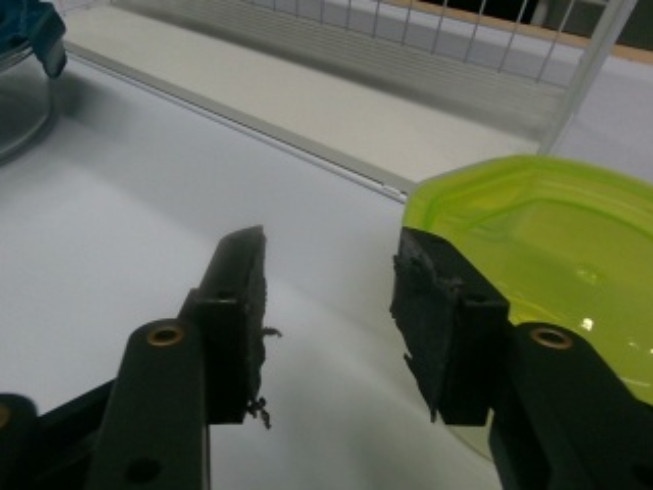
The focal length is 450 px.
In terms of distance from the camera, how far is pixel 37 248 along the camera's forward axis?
0.198 meters

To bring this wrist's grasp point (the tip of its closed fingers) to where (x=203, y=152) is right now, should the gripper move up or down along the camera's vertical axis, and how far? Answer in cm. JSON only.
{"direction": "up", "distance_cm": 6.2}

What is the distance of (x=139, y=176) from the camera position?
241 millimetres

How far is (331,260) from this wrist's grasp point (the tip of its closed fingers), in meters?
0.095

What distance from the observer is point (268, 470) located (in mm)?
142

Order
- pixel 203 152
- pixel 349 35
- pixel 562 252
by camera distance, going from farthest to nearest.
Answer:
pixel 349 35
pixel 203 152
pixel 562 252

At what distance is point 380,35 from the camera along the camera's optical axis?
36.4cm

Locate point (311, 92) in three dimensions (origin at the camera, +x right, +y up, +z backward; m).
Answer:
(-0.011, 0.099, -0.290)

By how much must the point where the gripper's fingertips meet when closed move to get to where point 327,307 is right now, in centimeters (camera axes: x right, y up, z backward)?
(0.1, -2.0, -7.7)

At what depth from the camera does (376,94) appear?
0.293 meters

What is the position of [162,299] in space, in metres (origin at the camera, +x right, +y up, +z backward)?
(-0.071, -0.023, -0.185)

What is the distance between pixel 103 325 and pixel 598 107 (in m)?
0.351

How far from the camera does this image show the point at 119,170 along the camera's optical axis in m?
0.243

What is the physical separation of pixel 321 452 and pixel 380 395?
30mm

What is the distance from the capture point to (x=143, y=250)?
0.203 metres

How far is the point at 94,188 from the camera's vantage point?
23.1cm

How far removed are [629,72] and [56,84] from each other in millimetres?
447

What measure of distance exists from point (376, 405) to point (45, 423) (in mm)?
122

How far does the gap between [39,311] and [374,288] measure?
0.468 feet

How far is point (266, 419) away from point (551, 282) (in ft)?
0.426

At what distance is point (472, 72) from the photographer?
1.065 ft

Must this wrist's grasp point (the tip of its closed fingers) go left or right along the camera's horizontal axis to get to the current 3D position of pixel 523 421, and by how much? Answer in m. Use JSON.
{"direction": "right", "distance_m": 0.030}

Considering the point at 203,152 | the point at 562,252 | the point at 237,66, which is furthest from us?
the point at 237,66

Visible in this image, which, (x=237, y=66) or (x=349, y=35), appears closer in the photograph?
(x=237, y=66)

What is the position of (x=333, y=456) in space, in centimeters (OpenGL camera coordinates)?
(0.2, -7.0, -14.7)

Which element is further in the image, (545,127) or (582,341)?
(545,127)
